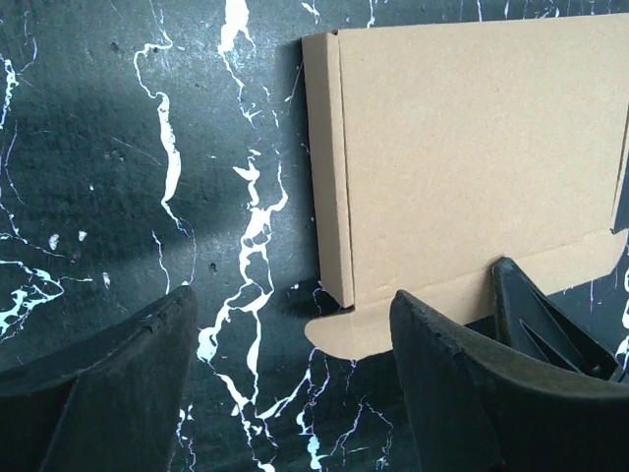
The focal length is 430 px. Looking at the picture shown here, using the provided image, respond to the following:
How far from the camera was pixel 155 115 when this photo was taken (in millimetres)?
187

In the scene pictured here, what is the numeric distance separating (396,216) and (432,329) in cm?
12.1

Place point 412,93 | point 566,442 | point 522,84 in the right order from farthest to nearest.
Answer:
point 522,84, point 412,93, point 566,442

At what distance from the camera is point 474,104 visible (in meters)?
0.216

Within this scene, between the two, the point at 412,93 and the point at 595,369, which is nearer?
the point at 412,93

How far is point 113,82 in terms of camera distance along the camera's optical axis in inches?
6.97

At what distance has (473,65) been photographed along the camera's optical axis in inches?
8.30

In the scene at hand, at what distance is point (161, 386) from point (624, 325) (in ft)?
1.394

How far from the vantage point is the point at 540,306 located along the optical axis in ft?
0.802

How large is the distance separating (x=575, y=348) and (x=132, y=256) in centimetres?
24.3

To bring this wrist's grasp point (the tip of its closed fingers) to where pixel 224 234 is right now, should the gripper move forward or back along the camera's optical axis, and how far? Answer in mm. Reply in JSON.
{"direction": "forward", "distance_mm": 66}

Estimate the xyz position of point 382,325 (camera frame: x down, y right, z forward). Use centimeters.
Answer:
(4.9, 3.7, 23.5)

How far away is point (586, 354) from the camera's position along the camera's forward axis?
23.9cm

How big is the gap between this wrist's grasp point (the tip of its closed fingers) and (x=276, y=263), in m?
0.083

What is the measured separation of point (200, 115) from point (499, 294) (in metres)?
0.188

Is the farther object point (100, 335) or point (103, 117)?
point (103, 117)

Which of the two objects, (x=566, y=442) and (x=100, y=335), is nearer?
(x=566, y=442)

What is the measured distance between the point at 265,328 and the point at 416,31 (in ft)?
0.556

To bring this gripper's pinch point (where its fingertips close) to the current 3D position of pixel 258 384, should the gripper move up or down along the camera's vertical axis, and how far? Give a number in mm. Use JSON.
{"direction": "down", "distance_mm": 69}

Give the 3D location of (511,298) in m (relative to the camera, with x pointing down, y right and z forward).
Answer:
(0.035, 0.111, 0.242)

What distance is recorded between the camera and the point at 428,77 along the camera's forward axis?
20.3 cm

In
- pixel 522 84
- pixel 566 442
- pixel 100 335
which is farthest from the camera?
pixel 522 84

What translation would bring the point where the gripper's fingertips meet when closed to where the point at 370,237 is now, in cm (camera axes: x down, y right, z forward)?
(-1.8, 3.5, 6.5)

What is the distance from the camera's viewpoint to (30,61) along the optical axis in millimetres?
163

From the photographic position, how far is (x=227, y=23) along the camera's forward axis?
188mm

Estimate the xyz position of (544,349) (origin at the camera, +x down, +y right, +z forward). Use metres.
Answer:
(0.062, 0.127, 0.236)

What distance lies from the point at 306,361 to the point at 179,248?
10.6 centimetres
